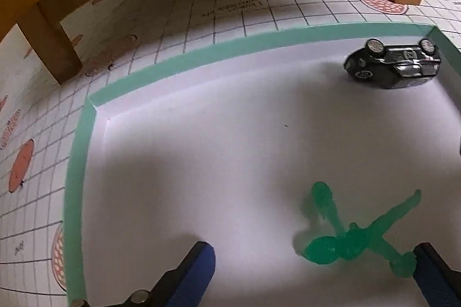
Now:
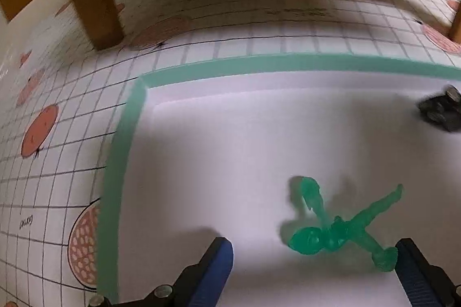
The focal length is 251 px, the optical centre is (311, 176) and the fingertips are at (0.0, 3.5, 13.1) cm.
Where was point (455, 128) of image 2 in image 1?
[391, 83]
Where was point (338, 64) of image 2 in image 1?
[265, 44]
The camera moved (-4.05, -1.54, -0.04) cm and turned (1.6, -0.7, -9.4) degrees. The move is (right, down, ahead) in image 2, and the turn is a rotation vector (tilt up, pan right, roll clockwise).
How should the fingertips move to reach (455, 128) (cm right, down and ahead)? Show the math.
Same point in image 1: (391, 83)
Lens distortion: too large to triangulate
Depth by eye: about 16.3 cm
Right of the camera: about 10.7 cm
Down from the camera: about -3.6 cm
From the fingertips = (right, down, depth) - fingertips = (10.7, -3.6, 16.3) - (0.0, 3.5, 13.1) = (10.7, -7.1, 3.2) cm
Between the fingers? no
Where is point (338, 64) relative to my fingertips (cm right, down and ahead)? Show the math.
Same point in image 1: (265, 44)
Lens distortion: too large to triangulate
Depth by eye: about 16.0 cm
Right of the camera: about 1.8 cm
Down from the camera: about -7.7 cm
From the fingertips = (right, down, depth) - fingertips = (1.8, -7.7, 16.0) - (0.0, 3.5, 13.1) = (1.8, -11.2, 2.9) cm
Between the fingers? no
